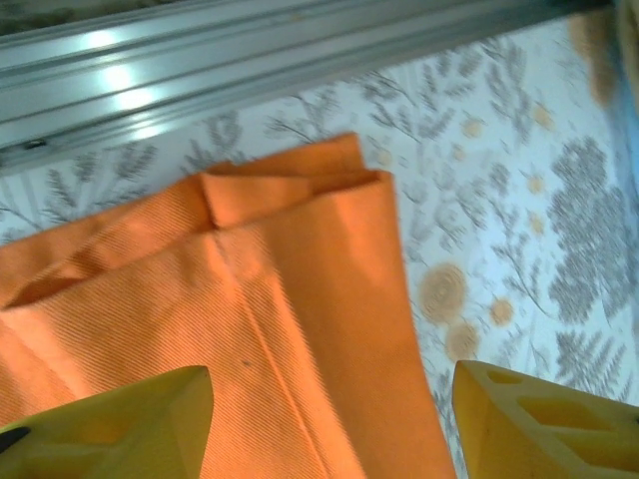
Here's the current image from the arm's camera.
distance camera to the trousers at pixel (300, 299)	7.2 in
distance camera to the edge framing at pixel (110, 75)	7.2 in
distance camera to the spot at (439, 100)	9.3 in
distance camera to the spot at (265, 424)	7.6 in
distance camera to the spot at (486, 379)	3.1 in
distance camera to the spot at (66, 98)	6.9 in
